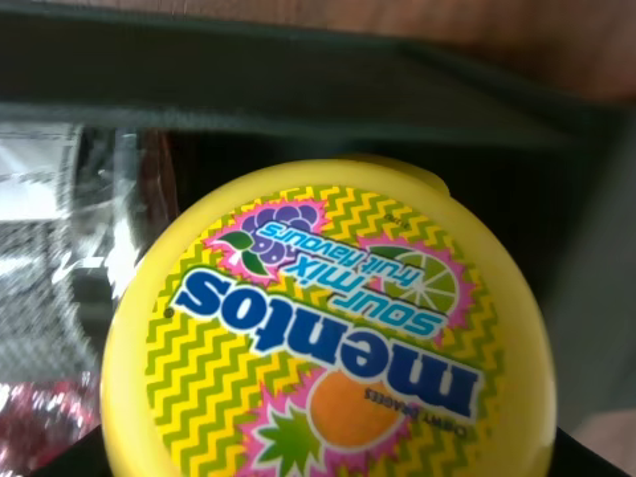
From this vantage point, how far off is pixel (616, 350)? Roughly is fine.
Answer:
24 cm
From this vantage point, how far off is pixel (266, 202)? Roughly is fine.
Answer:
8 cm
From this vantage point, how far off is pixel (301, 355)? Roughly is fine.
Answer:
6 cm
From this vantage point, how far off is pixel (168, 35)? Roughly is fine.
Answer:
11 cm
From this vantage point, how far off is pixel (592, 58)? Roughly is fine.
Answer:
15 cm
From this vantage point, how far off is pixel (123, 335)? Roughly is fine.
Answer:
6 cm
